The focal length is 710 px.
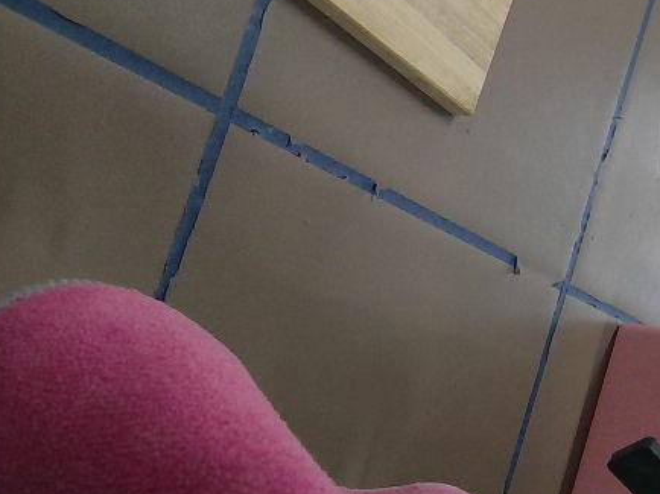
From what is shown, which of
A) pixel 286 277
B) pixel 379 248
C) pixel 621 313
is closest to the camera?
pixel 286 277

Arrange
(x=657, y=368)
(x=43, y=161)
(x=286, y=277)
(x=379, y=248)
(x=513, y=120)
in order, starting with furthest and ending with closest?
(x=657, y=368), (x=513, y=120), (x=379, y=248), (x=286, y=277), (x=43, y=161)

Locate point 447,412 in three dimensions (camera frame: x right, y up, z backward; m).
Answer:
(0.098, -0.138, -0.578)

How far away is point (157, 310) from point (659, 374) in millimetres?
628

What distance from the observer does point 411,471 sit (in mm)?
558

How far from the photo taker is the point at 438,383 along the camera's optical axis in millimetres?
567

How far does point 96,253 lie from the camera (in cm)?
38.1

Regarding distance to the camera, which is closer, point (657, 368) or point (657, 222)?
point (657, 368)

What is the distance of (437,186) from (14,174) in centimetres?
29.8

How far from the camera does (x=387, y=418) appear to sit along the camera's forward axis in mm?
533

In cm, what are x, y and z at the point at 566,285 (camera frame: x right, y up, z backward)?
(22.7, -3.6, -66.6)

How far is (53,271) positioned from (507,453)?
1.455 ft

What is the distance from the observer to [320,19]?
45.2 cm

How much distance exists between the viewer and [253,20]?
0.423 metres

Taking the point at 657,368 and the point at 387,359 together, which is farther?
the point at 657,368

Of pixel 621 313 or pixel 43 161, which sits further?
pixel 621 313

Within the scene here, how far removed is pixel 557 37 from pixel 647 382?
0.350 meters

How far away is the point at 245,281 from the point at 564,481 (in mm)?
455

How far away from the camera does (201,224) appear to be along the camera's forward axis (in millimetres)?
417

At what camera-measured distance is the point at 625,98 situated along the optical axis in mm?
692

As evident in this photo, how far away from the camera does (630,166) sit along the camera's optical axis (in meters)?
0.715

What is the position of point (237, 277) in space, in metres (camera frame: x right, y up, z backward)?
(-0.056, -0.019, -0.436)

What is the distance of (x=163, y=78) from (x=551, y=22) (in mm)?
361
